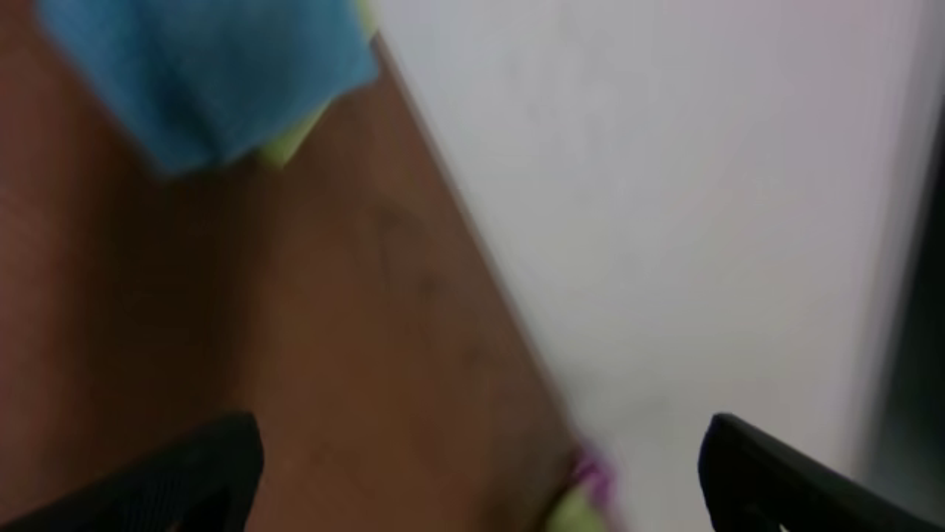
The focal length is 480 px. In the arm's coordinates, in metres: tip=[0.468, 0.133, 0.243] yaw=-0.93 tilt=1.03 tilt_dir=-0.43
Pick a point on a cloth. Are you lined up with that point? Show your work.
Cloth: pixel (211, 71)
Going straight down, the gripper lands at: (54, 321)
Offset right in the picture: about 0.064 m
Offset up in the picture: about 0.138 m
Picture right, in the arm's axes = (cos(yaw), sin(yaw)) = (cos(-0.93), sin(-0.93)) = (0.598, -0.802)
Picture up, in the arm's axes = (-sin(yaw), cos(yaw)) = (0.802, 0.598)
Move = offset right * picture right + offset up * picture up = 0.064 * (0.598, -0.802) + 0.138 * (0.802, 0.598) = (0.149, 0.031) m
Goal = tip + move = (0.468, 0.133) + (0.149, 0.031) = (0.617, 0.164) m
Distance to move = sqrt(0.149^2 + 0.031^2) = 0.152 m
Lined up (within 0.02 m)? 0.152 >= 0.02, so no
